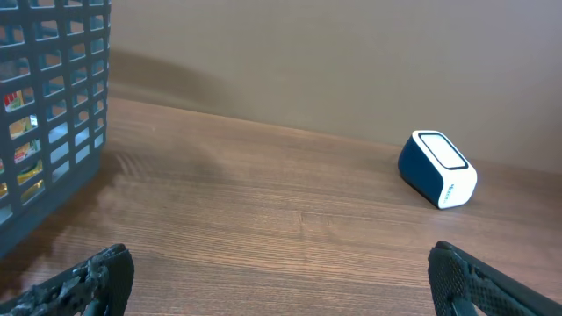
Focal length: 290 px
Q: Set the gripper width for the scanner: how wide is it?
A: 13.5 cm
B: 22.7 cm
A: A
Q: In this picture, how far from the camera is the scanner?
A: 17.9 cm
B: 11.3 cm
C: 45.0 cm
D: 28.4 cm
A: C
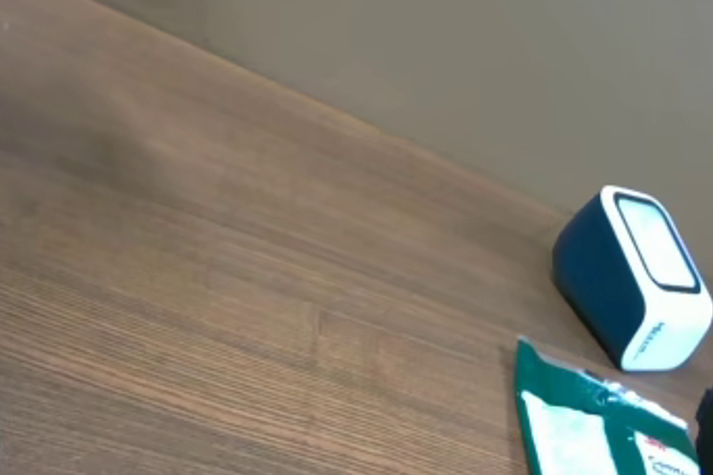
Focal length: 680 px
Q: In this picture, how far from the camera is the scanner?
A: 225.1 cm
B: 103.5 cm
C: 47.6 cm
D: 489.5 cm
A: C
